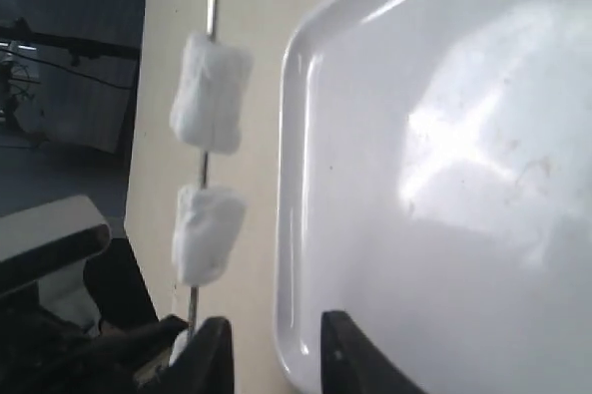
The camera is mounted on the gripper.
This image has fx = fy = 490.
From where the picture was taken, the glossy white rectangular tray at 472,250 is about 16.6 centimeters away.
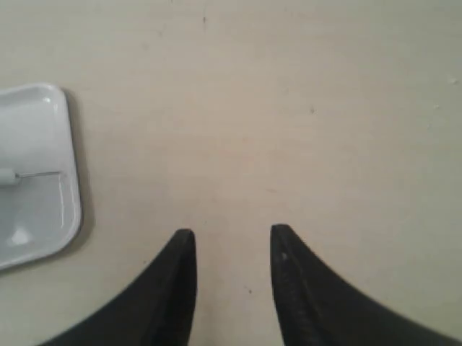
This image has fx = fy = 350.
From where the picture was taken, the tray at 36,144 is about 35.2 centimeters away.
